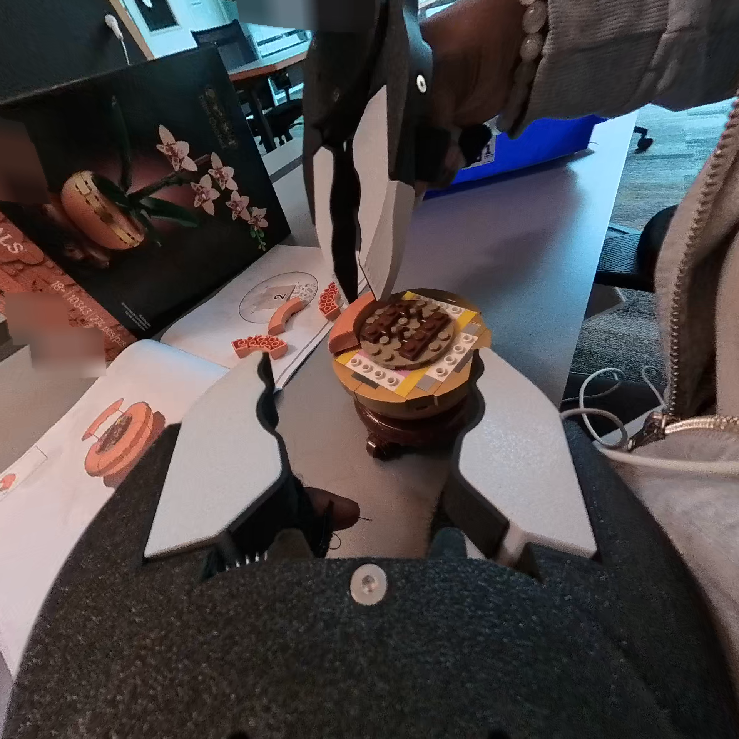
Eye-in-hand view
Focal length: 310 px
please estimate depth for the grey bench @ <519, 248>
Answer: 29.8 centimetres
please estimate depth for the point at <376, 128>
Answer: 14.3 centimetres
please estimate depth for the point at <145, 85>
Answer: 26.5 centimetres
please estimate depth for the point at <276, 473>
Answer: 7.3 centimetres
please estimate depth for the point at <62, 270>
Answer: 26.2 centimetres
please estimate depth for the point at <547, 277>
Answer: 26.3 centimetres
